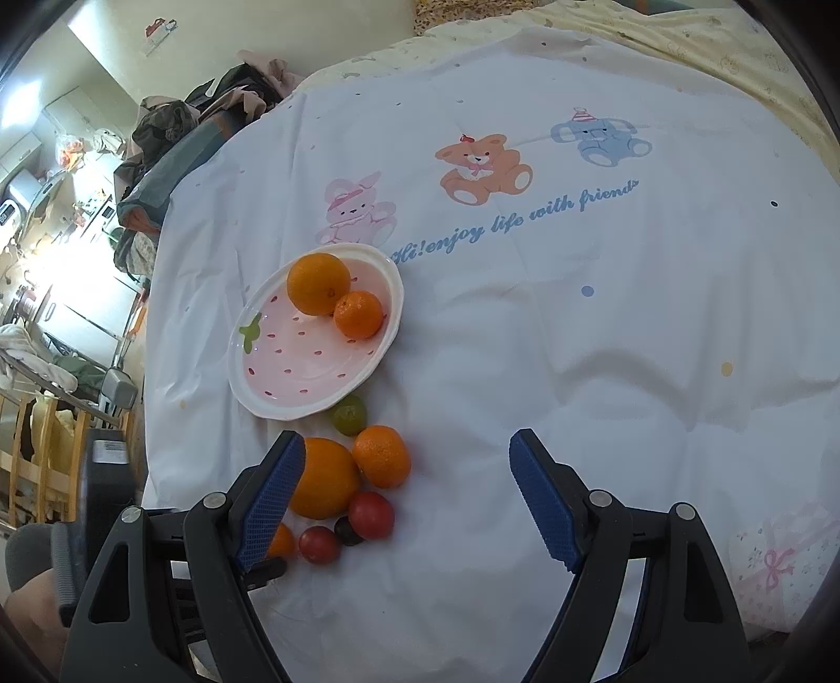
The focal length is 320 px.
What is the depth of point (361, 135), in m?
0.453
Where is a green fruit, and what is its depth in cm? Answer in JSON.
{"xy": [348, 413], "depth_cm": 24.3}
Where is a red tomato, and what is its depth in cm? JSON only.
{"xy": [371, 513], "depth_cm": 19.4}
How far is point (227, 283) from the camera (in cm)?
39.1
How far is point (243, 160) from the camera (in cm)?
55.3
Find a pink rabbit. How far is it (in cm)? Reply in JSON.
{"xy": [357, 217], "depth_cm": 36.8}
